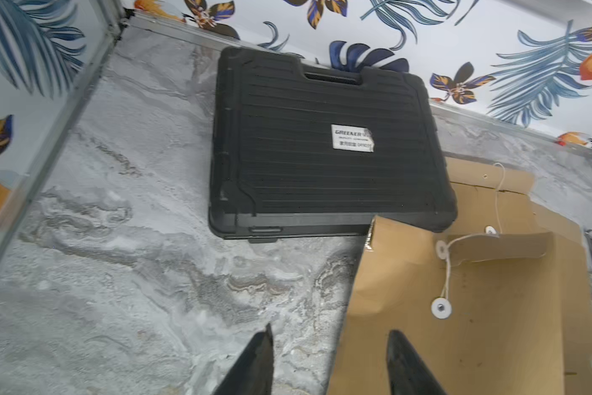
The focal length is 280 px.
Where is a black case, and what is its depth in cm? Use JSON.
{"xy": [290, 186], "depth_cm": 37.1}
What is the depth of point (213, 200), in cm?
34.7
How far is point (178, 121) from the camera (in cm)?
44.8
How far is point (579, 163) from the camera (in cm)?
70.4
